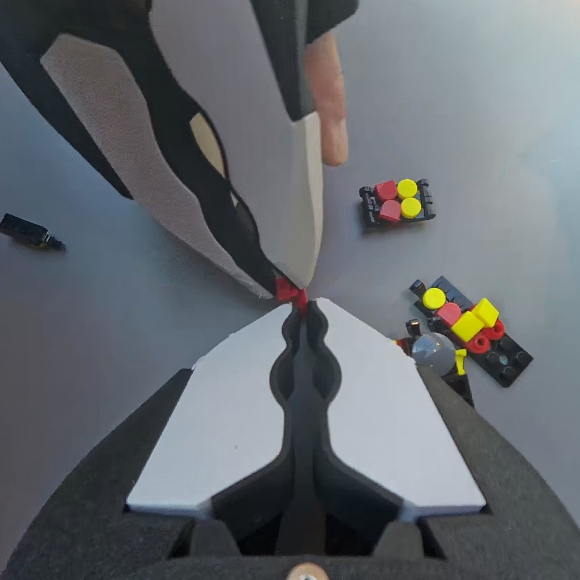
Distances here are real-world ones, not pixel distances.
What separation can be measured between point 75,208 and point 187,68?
0.310 feet

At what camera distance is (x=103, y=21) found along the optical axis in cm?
10.7

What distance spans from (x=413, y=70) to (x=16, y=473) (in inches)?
9.28

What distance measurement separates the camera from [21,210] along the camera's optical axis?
0.538 feet

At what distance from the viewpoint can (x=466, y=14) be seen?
7.45 inches

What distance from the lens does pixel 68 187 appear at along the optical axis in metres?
0.167

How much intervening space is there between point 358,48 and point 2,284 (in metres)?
0.187

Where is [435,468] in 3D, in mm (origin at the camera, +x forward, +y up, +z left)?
(65, -35, -28)

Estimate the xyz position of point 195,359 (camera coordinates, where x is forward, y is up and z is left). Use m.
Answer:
(0.143, -0.029, 0.037)

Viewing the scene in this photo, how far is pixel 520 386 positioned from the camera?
13.5cm

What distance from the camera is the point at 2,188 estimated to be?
0.548 feet

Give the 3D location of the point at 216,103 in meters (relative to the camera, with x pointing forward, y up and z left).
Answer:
(0.100, 0.045, 0.018)

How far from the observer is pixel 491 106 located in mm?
174

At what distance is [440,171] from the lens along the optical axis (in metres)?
0.165

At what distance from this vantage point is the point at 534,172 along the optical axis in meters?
0.163
